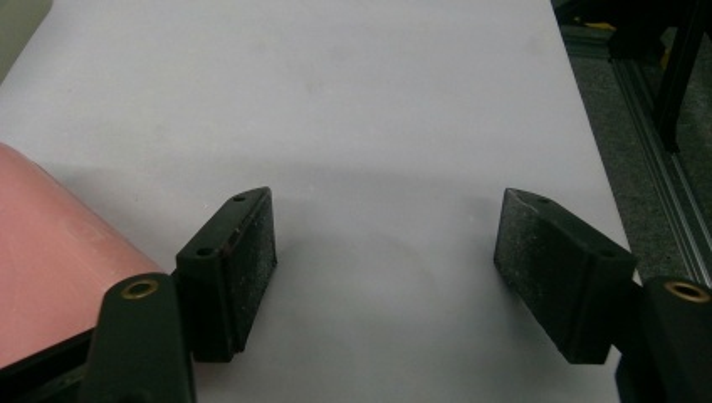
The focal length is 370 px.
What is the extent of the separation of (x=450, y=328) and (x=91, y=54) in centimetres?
16.8

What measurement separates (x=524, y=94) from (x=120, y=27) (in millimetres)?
167

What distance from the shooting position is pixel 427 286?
10.4 cm

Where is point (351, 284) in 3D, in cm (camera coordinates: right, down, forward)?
(-0.1, 2.4, 10.3)

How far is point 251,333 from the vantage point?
9.7 centimetres

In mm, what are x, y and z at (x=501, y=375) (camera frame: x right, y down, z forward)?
(37, 45, 93)

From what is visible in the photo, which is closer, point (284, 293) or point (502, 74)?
point (284, 293)

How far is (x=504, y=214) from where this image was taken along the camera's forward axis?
0.09 m

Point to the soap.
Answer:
[52, 252]

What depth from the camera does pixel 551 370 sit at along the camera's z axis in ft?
0.31

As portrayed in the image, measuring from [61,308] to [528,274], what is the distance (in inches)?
4.05

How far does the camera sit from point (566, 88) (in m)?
0.14

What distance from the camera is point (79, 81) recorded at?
0.453ft

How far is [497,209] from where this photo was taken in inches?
4.55

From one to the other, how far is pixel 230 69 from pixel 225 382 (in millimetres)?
110

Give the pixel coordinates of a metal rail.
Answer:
(664, 192)

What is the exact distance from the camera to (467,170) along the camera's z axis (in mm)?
122

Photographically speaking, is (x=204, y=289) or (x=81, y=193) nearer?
(x=204, y=289)

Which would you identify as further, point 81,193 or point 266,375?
point 81,193
